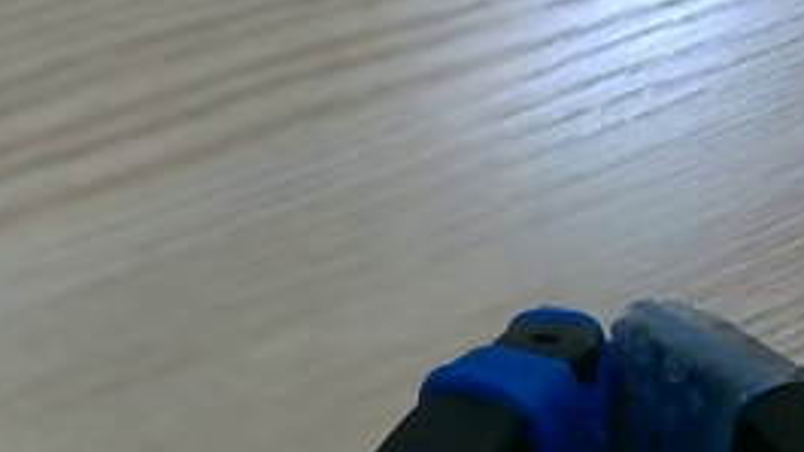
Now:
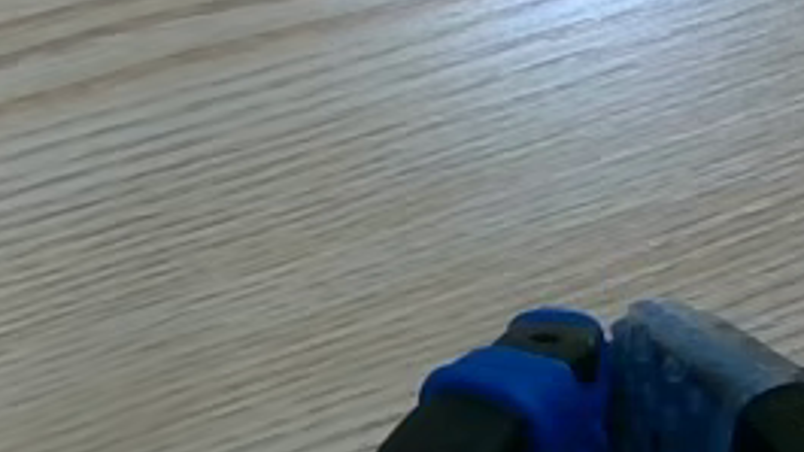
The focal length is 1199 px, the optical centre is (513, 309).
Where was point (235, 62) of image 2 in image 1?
[353, 114]
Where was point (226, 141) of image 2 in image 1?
[350, 182]
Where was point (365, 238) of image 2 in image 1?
[478, 258]
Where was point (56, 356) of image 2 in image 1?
[214, 378]
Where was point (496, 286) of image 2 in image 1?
[598, 293]
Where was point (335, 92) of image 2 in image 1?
[442, 134]
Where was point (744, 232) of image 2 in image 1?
out of view
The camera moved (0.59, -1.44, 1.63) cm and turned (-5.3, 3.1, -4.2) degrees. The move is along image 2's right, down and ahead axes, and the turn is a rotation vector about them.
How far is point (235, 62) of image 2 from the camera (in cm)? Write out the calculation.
Same point in image 1: (353, 114)
Lens distortion: small
With the camera's turn undone = (353, 114) rotated by (5.3, -3.1, 4.2) degrees = (302, -18)
Parallax in y = -18 - 62 = -80 px
Pixels from centre = -18 - 309 = -327 px
Depth = (focal length × move down - pixels from centre × move ahead) / parallax = (1199 × (-1.44) - (-327) × 1.63) / (-80) = (-1726.56 - (-533.01)) / (-80) = -1193.55 / (-80) = 14.9 cm
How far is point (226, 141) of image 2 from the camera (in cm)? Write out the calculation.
Same point in image 1: (350, 182)
Lens distortion: small
With the camera's turn undone = (350, 182) rotated by (5.3, -3.1, 4.2) degrees = (295, 52)
Parallax in y = 52 - 141 = -89 px
Pixels from centre = 52 - 309 = -257 px
Depth = (focal length × move down - pixels from centre × move ahead) / parallax = (1199 × (-1.44) - (-257) × 1.63) / (-89) = (-1726.56 - (-418.91)) / (-89) = -1307.65 / (-89) = 14.7 cm
